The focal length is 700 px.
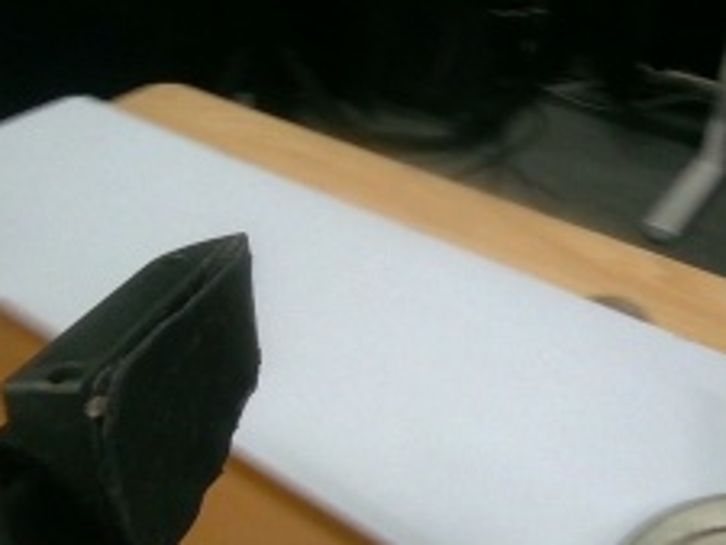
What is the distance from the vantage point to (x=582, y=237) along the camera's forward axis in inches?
20.89

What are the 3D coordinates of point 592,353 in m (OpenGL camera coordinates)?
(0.138, -0.049, -0.410)

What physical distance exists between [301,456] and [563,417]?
14.0 centimetres

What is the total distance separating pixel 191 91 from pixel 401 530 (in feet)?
1.815

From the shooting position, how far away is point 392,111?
181.0 centimetres

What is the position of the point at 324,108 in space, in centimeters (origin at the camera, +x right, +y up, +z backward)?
(-9.2, 41.6, -178.9)

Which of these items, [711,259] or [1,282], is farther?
[711,259]

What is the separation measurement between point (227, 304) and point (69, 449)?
2.5 cm

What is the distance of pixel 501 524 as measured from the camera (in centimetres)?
33.1

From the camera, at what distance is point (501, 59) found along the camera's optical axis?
182.8 cm

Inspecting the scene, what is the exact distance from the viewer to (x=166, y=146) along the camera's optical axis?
24.75 inches

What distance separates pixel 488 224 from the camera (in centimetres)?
55.0

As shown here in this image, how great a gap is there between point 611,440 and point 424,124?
1541mm

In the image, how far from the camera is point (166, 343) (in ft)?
0.244

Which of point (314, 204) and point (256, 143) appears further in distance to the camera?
point (256, 143)

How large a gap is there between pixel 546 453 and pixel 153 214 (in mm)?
341

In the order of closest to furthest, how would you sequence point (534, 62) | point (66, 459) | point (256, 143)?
1. point (66, 459)
2. point (256, 143)
3. point (534, 62)

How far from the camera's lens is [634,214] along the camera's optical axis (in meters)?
1.591

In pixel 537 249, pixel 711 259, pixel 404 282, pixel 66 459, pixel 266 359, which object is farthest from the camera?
pixel 711 259

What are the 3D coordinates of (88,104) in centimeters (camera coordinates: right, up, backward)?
(-25.2, 15.8, -69.5)

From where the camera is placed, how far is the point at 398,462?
14.29 inches

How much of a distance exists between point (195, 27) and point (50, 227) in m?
1.065

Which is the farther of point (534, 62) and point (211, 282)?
point (534, 62)
